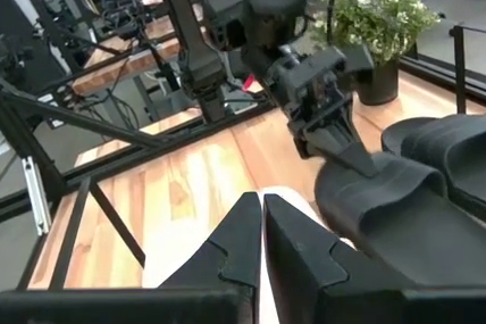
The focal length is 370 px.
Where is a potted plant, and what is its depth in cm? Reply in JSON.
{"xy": [380, 11], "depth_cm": 53.7}
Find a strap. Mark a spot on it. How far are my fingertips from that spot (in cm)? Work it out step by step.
Where the fingertips would meet: pixel (270, 208), depth ~ 10.9 cm
Strap: pixel (368, 193), depth ~ 33.4 cm
Ahead = object depth - fingertip depth = 33.4 - 10.9 = 22.5 cm
Right of the fingertips ~ 11.0 cm
Down from the fingertips ~ 2.5 cm
Distance = sqrt(ahead**2 + right**2 + down**2) = sqrt(22.5**2 + 11.0**2 + 2.5**2) = 25.2 cm
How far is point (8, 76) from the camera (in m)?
1.677
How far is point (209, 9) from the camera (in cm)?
44.8
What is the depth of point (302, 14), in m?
0.369
